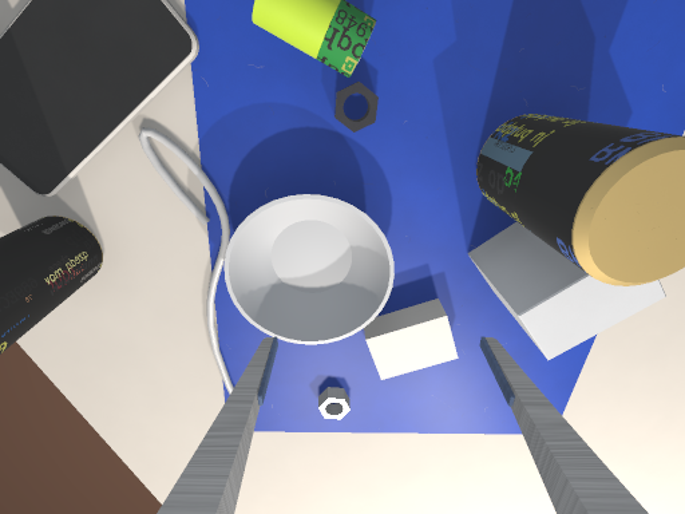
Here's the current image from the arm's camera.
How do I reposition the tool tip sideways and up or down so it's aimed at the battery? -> Left 2.7 centimeters / up 10.7 centimeters.
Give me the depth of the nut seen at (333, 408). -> Approximately 35.1 centimeters.
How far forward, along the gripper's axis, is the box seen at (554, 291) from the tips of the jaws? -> Approximately 7.7 centimeters.
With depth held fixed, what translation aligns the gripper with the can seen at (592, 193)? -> Right 8.7 centimeters / up 4.2 centimeters.
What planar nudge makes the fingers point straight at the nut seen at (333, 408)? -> Left 2.3 centimeters / down 19.8 centimeters.
